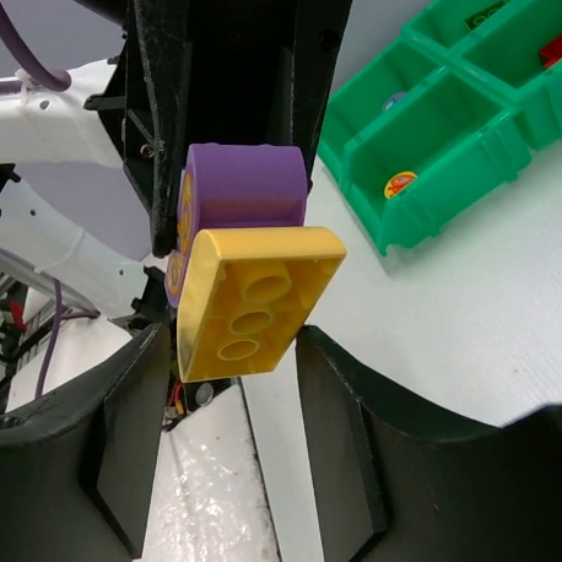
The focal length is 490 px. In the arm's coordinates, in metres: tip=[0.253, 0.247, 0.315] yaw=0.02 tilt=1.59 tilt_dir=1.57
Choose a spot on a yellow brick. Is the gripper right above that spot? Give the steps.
Yellow brick: at (254, 298)
Where the gripper would land: (531, 535)
Error right in the image ≈ 0.025 m (as if seen from straight overhead; perspective puts the point's pixel left of the landing spot)
Error up in the image ≈ -0.011 m (as if seen from straight overhead; perspective puts the point's pixel above the landing spot)
Image right, in the arm's axes = (cos(yaw), sin(yaw)) = (cos(0.02), sin(0.02)) = (1.000, 0.020)
Image up, in the arm's axes = (-sin(yaw), cos(yaw)) = (-0.020, 1.000)
Move = error right × image right + error up × image up = 0.025 × (1.000, 0.020) + (-0.011) × (-0.020, 1.000) = (0.025, -0.010) m
New position = tip + move = (0.253, 0.247) + (0.025, -0.010) = (0.278, 0.237) m
Length of the move = √(0.025² + (-0.010)²) = 0.027 m
Lined up (within 0.02 m)? 0.027 ≥ 0.02, so no
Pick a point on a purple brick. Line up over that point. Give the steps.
Purple brick: at (246, 184)
Where the gripper would land: (531, 535)
Error right in the image ≈ 0.032 m (as if seen from straight overhead; perspective puts the point's pixel left of the landing spot)
Error up in the image ≈ 0.016 m
Image right, in the arm's axes = (cos(yaw), sin(yaw)) = (cos(0.02), sin(0.02)) = (1.000, 0.020)
Image up, in the arm's axes = (-sin(yaw), cos(yaw)) = (-0.020, 1.000)
Move = error right × image right + error up × image up = 0.032 × (1.000, 0.020) + 0.016 × (-0.020, 1.000) = (0.032, 0.017) m
New position = tip + move = (0.253, 0.247) + (0.032, 0.017) = (0.285, 0.264) m
Length of the move = √(0.032² + 0.017²) = 0.036 m
Lined up to begin with (within 0.02 m)? 0.036 ≥ 0.02, so no
